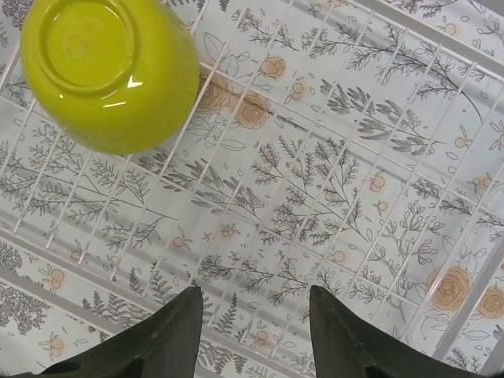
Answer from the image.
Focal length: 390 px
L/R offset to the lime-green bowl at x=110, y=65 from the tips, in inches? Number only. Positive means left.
+3.4
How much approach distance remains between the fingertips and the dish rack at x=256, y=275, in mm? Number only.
112
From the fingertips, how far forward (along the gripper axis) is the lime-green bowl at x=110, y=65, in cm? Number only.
14.6
